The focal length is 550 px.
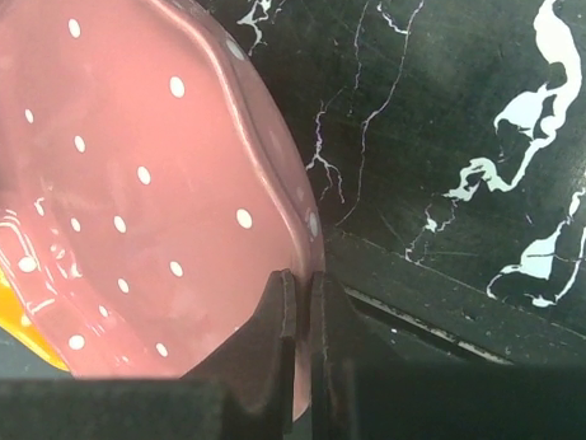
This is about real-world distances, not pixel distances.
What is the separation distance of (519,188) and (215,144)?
0.127 meters

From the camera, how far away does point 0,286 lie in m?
0.284

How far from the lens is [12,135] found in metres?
0.232

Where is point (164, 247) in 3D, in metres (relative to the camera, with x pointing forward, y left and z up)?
(0.203, 0.046, -0.010)

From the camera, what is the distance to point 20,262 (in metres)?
0.253

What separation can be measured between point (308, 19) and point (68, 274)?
0.500 ft

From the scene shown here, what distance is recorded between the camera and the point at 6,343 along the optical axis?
37.3cm

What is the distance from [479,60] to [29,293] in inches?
8.53

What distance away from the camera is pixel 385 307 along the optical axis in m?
0.261

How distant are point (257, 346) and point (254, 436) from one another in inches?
1.71

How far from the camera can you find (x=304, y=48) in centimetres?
22.9

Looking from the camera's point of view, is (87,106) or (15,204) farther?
(15,204)

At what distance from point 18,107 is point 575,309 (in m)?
0.243

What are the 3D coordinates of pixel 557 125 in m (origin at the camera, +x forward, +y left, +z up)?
(0.204, -0.100, 0.036)

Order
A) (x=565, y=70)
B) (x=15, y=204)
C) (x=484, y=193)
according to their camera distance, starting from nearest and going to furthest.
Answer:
(x=565, y=70)
(x=484, y=193)
(x=15, y=204)

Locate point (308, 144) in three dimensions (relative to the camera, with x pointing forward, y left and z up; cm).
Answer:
(24.4, -0.7, 3.4)

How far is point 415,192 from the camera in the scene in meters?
0.234

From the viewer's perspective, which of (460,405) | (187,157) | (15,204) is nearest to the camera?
(460,405)

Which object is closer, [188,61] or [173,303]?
[188,61]

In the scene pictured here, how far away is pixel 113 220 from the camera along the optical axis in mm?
217

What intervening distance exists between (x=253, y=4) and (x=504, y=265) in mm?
153

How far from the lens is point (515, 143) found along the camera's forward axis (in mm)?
212
